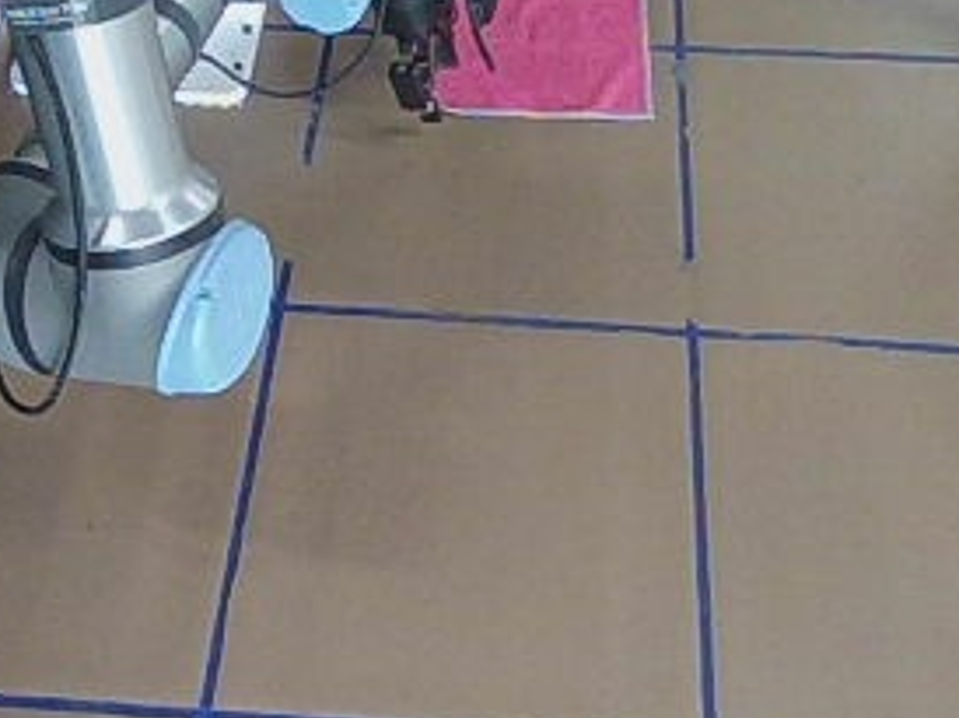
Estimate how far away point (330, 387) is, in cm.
119.5
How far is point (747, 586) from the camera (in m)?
1.086
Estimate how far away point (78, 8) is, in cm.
72.3
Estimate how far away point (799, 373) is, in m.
1.213
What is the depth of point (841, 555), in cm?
110.1
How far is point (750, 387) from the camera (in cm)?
120.1
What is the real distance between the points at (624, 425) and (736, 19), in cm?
58.2
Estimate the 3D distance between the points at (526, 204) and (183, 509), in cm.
47.3
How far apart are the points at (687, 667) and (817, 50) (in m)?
0.763
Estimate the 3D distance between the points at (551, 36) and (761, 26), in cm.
24.6
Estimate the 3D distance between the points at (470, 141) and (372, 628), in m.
0.559
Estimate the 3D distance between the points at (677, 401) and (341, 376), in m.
0.313
